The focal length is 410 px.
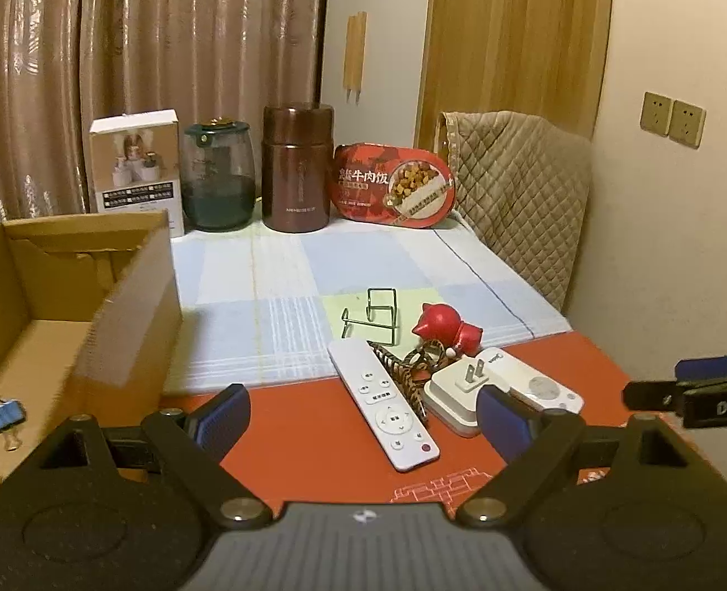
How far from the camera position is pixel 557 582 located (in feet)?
0.14

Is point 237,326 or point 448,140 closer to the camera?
point 237,326

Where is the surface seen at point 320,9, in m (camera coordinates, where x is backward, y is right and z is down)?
(-1.206, -0.153, -1.008)

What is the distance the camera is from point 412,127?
76.7cm

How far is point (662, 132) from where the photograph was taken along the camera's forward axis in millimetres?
690

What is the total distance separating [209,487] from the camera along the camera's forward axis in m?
0.07

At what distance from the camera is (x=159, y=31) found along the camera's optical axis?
1.12 meters

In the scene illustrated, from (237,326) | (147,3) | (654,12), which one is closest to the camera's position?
(237,326)

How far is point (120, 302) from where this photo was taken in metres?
0.24

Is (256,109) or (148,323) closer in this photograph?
(148,323)

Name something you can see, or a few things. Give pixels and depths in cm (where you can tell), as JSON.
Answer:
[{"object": "green glass jar", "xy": [220, 187]}, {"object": "brown canister", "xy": [298, 170], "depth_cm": 59.3}, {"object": "spotted clip", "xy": [409, 376], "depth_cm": 35.5}, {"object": "wire stand", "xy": [373, 315]}, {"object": "red board", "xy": [309, 437], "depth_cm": 31.6}, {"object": "white plug adapter", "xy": [456, 390], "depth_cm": 33.3}]

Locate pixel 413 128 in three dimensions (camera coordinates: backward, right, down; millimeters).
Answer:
(-762, 98, -326)

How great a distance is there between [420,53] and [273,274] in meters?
0.51

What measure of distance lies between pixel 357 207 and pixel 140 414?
1.642ft

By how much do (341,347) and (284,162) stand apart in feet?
1.08

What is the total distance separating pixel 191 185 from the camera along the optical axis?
22.62 inches

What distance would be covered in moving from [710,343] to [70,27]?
6.662 ft

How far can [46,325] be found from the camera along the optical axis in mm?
379
